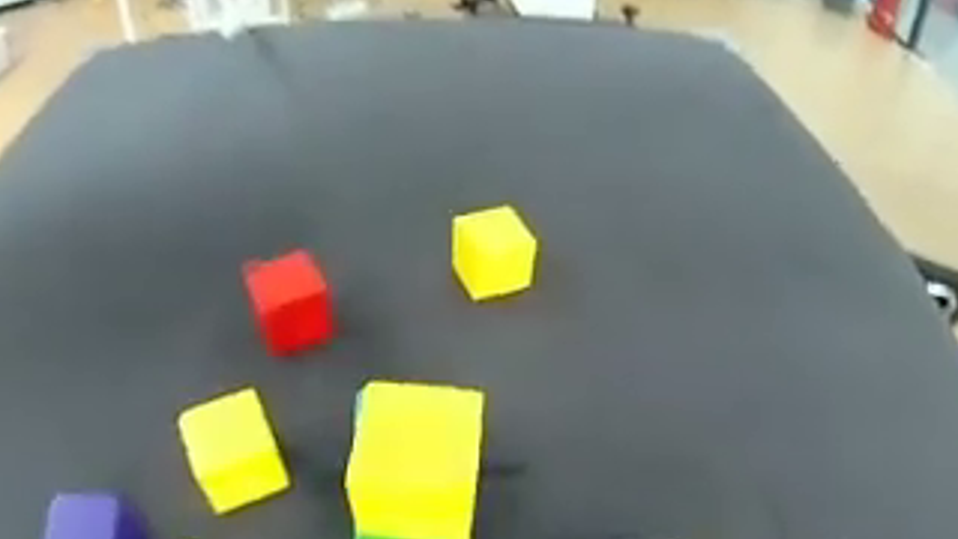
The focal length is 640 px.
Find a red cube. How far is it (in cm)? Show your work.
Position in the image: (291, 294)
Edges: (278, 259), (306, 345)
Size in the image = √((306 - 278)² + (345 - 259)²) = 90 px
Real size ≈ 4.1 cm
Distance from the camera = focal length × real size / size in the image = 640 × 4.1 / 90 = 29.2 cm
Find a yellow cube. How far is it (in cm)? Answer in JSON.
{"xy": [232, 447], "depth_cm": 21.5}
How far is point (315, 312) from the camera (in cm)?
27.5
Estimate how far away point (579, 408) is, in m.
0.268
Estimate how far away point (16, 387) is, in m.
0.260
